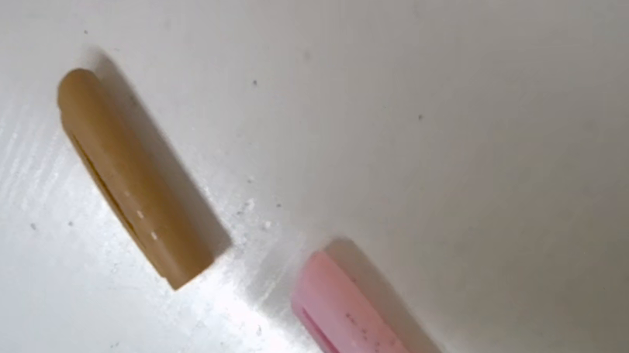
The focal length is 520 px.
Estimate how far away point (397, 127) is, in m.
0.122
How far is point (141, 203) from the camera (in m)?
0.132
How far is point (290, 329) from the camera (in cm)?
13.8
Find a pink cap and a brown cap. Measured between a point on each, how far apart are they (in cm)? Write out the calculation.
Pink cap: at (335, 312), depth ≈ 13.3 cm
Brown cap: at (123, 169), depth ≈ 13.2 cm
Difference across the image ≈ 6.3 cm
Depth difference = 13.3 - 13.2 = 0.1 cm
Total distance = √(difference across the image² + depth difference²) = √(6.3² + 0.1²) = 6.3 cm
